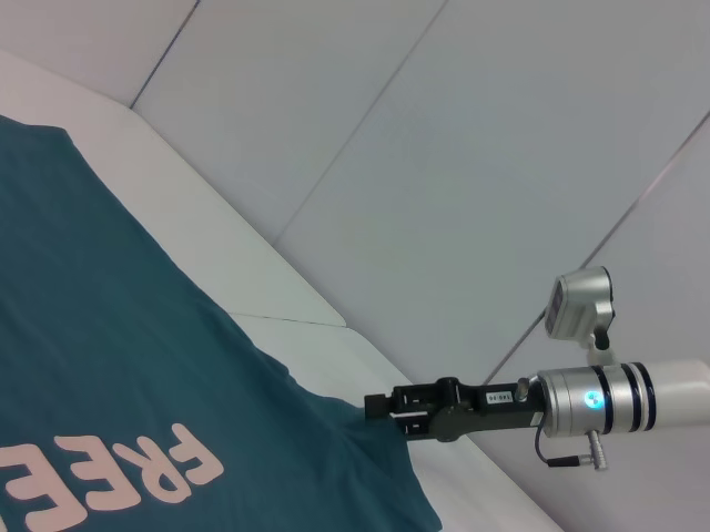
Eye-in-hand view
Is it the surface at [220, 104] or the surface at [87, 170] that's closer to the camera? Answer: The surface at [87, 170]
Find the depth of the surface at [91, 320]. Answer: 49.6 cm
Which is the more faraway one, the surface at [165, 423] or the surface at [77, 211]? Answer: The surface at [77, 211]
